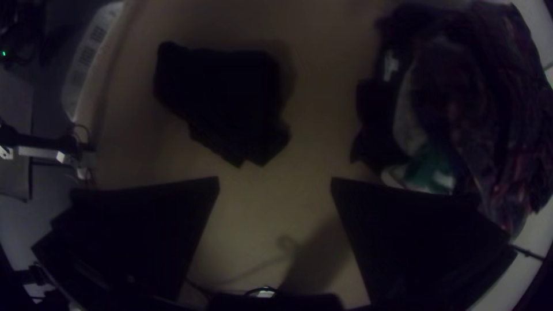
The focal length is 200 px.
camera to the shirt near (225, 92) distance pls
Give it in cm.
33.5
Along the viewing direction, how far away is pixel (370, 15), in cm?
32.1
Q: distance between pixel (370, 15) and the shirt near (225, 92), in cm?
32.8
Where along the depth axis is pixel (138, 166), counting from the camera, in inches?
15.1
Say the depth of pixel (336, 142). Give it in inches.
12.1
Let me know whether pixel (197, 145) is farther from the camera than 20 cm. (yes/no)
Yes.
